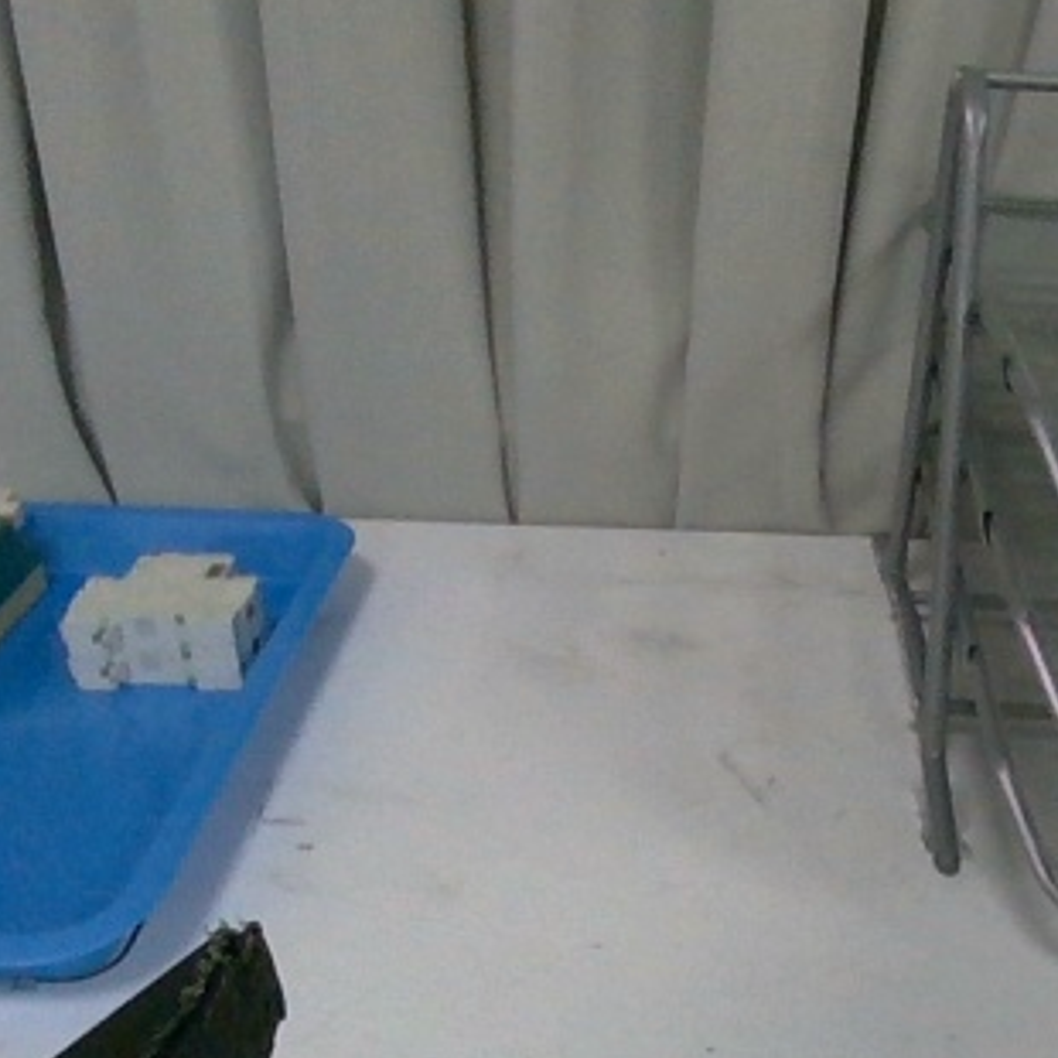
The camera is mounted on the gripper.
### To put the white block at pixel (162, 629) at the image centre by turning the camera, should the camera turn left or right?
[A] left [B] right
[A]

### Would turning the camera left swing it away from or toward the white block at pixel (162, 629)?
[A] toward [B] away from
[A]

